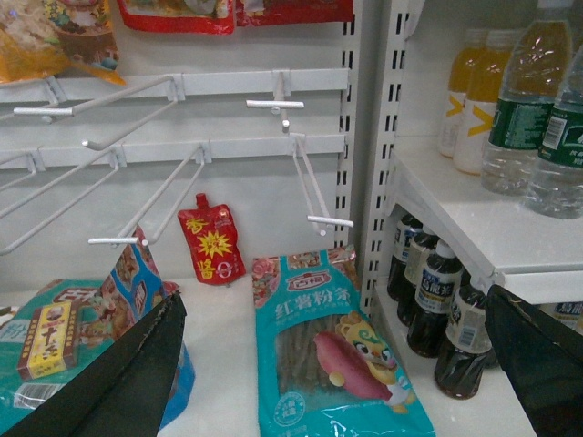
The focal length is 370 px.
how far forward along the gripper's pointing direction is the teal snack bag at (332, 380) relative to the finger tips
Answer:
I'd say 22.1 centimeters.
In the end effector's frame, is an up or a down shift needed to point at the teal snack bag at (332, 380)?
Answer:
Move the gripper down.
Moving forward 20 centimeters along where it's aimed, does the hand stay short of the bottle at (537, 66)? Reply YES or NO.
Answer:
YES.
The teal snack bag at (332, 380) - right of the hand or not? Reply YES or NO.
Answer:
YES.
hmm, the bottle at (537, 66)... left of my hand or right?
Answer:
Going by the photo, right.
